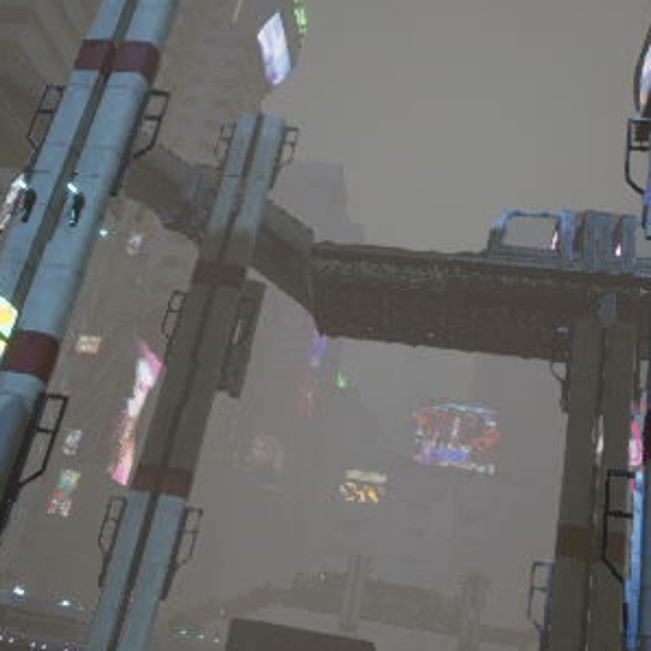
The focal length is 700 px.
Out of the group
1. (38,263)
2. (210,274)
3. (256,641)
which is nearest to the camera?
(38,263)

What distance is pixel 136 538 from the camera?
24785mm

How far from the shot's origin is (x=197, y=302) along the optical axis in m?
29.4

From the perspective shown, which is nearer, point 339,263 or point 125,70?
point 125,70

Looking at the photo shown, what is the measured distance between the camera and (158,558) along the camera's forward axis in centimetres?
2432

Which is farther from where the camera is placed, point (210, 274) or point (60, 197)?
point (210, 274)

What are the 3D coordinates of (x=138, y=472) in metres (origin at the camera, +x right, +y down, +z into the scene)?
(-7.04, 5.69, 26.01)

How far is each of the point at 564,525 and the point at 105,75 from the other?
19658 millimetres

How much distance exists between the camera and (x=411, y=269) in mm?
30465

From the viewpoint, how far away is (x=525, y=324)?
98.1ft

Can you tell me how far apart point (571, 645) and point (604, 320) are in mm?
12592

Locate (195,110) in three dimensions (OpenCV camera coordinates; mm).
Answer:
(-14531, -23400, 83957)

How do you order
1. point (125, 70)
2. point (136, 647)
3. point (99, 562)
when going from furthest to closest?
1. point (99, 562)
2. point (136, 647)
3. point (125, 70)

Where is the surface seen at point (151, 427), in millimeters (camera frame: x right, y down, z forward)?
(-6701, 4075, 26921)

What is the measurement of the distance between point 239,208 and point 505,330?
13.1 metres

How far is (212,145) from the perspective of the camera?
267 ft

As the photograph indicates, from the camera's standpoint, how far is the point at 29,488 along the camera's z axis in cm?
5824

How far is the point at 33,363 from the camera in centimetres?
1618

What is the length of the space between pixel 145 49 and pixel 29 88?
21521 millimetres

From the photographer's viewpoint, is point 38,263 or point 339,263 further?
point 339,263

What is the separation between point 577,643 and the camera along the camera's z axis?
2086cm

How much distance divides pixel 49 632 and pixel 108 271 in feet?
129

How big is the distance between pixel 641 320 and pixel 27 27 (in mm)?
44150
